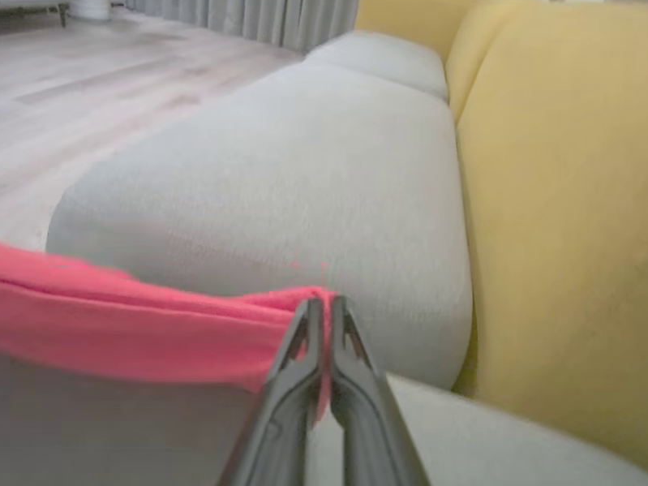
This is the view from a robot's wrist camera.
Do you think the pale cushion at pixel (305, 173) or the surface at (590, 189) is closer to the camera? -> surface at (590, 189)
Do you think the surface at (308, 204) or the surface at (491, 111) is closer to the camera? -> surface at (308, 204)
Do you think the surface at (356, 221) or the surface at (460, 405) is closer to the camera? -> surface at (460, 405)
Do you think the surface at (547, 446) or the surface at (474, 246) is closer to the camera? -> surface at (547, 446)
